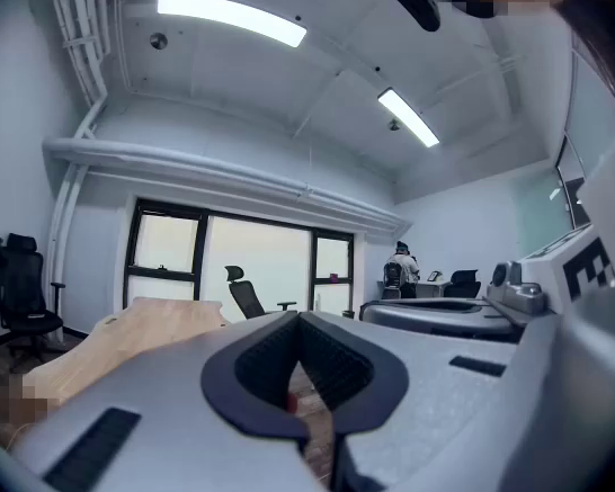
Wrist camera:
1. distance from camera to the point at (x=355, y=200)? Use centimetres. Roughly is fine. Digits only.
226
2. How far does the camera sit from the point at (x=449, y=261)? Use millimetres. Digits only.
2495
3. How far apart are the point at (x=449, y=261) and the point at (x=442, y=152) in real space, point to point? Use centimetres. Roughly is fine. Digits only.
212
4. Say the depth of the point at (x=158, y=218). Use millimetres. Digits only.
1682
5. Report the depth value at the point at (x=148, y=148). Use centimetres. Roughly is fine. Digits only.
99
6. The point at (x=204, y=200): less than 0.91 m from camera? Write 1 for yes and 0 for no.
0
